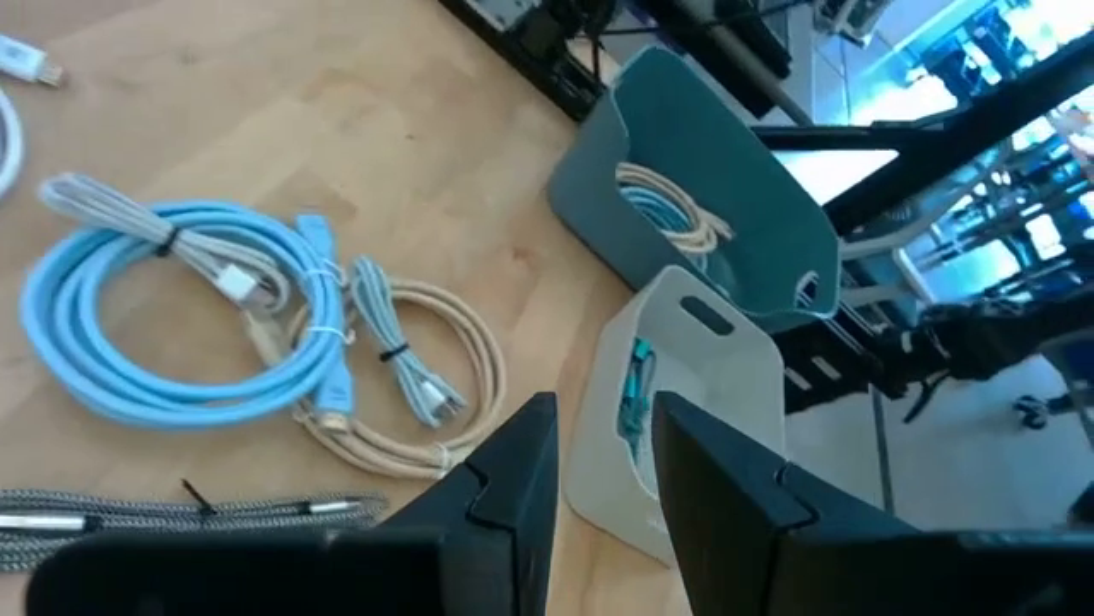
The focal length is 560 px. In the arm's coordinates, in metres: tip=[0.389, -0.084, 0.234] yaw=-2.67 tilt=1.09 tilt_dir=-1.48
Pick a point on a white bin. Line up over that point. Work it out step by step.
White bin: at (720, 368)
Spot straight below the gripper: (285, 581)
Gap right in the image ≈ 0.311 m
Gap up in the image ≈ 0.202 m
Image right, in the arm's axes = (cos(yaw), sin(yaw)) = (cos(-2.67), sin(-2.67)) = (-0.891, -0.454)
Image up, in the arm's axes = (-sin(yaw), cos(yaw)) = (0.454, -0.891)
Move = gap right · image right + gap up · image up = 0.311 · (-0.891, -0.454) + 0.202 · (0.454, -0.891) = (-0.185, -0.321) m
Goal = tip + move = (0.389, -0.084) + (-0.185, -0.321) = (0.204, -0.405) m
Distance to move = √((-0.185)² + (-0.321)²) = 0.370 m
Lined up to begin with (within 0.02 m)? 0.370 ≥ 0.02, so no
